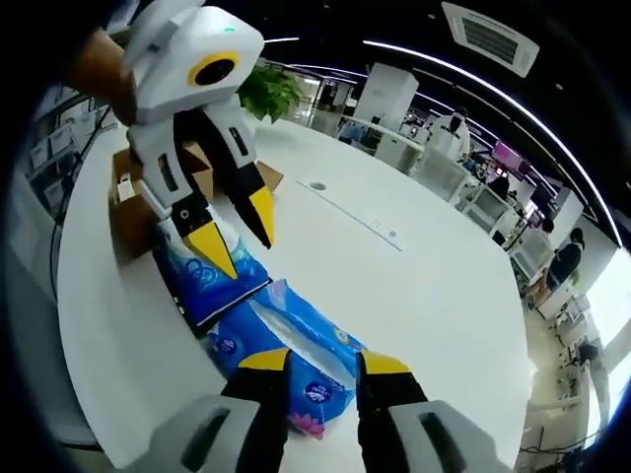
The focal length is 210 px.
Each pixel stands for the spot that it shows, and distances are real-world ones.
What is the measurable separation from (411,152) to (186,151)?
3.283 metres

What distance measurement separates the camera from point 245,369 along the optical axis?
0.077 meters

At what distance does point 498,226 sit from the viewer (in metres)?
1.782

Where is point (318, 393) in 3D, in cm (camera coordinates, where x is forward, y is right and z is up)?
(13.0, -0.4, -10.3)

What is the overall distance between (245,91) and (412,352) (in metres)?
0.800

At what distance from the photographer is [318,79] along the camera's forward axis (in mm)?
4610

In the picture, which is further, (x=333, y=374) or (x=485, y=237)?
(x=485, y=237)

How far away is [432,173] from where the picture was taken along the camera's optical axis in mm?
1661

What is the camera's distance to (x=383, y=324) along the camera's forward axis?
10.20 inches

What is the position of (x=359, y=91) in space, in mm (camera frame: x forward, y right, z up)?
(4420, 961, 4558)

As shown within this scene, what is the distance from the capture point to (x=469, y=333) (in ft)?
0.935

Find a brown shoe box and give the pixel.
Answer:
[134,202]

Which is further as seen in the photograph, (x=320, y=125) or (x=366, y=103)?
(x=320, y=125)

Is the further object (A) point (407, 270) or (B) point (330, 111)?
(B) point (330, 111)

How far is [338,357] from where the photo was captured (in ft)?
0.498

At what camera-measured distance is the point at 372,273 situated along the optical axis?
325 mm

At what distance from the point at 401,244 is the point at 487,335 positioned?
267mm

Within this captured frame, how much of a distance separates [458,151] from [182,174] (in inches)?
107.89
